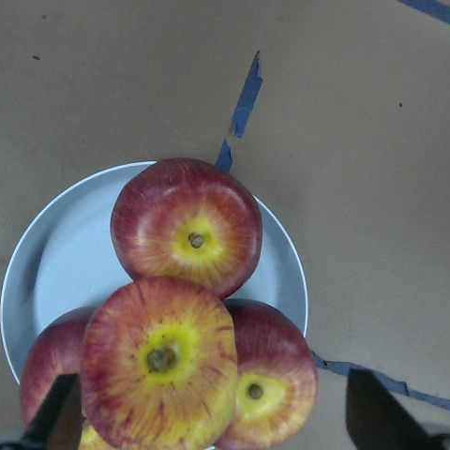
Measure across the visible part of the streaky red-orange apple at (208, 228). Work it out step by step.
Real size ≈ 7.4 cm
Edges: (113, 208), (261, 240)
Size in the image = √((261 - 113)² + (240 - 208)²) = 151 px
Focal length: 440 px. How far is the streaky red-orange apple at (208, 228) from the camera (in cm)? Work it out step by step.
Depth = focal length × real size / size in the image = 440 × 7.4 / 151 = 21.6 cm
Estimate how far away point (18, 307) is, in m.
0.261
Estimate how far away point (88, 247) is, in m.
0.266
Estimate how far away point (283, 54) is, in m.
0.268
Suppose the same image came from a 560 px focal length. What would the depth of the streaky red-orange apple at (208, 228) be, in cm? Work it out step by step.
Depth = focal length × real size / size in the image = 560 × 7.4 / 151 = 27.4 cm
